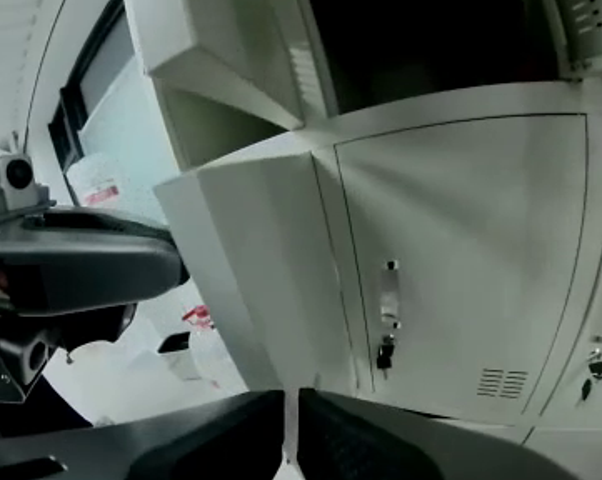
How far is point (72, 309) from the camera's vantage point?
0.265 feet

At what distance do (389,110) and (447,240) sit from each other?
0.476ft

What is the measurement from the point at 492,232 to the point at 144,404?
5.293 feet

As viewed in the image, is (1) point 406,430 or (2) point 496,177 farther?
(2) point 496,177

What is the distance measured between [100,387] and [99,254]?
1915 millimetres

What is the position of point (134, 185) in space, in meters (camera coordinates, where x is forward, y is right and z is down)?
(1.900, -1.399, -0.486)

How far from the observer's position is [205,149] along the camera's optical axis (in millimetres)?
458

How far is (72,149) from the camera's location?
7.338 ft

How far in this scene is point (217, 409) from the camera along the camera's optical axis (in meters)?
0.078

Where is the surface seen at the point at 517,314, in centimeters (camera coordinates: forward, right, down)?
(23.0, 24.8, 7.8)

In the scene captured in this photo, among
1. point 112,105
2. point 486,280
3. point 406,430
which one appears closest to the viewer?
point 406,430

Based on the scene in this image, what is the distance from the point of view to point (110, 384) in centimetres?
123.4

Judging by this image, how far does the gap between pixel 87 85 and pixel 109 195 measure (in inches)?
72.46

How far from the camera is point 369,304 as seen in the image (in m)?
0.323

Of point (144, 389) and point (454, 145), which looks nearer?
point (454, 145)

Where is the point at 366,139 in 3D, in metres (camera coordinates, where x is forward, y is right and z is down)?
(0.254, 0.067, -0.106)

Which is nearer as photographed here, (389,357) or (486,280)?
(486,280)

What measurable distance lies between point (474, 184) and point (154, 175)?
6.537 feet

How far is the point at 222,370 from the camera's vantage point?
806 millimetres

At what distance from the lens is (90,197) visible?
1152 millimetres

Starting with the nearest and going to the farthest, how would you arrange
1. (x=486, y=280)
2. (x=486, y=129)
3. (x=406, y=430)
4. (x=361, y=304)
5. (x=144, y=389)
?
(x=406, y=430), (x=486, y=129), (x=486, y=280), (x=361, y=304), (x=144, y=389)

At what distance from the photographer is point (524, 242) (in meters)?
0.210

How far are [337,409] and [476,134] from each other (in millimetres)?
251
